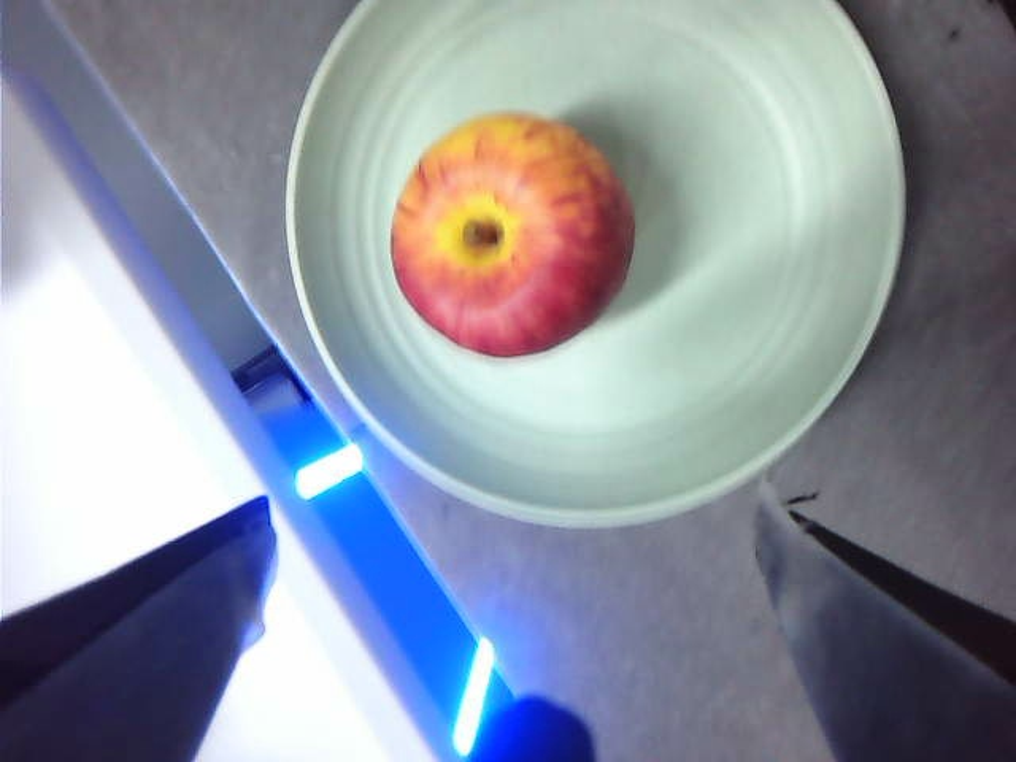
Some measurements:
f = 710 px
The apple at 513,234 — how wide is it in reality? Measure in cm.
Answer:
approximately 6.8 cm
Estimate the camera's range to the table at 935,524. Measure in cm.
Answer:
approximately 25.5 cm
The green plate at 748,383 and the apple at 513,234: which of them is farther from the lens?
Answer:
the green plate
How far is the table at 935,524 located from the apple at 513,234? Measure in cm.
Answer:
approximately 18.5 cm
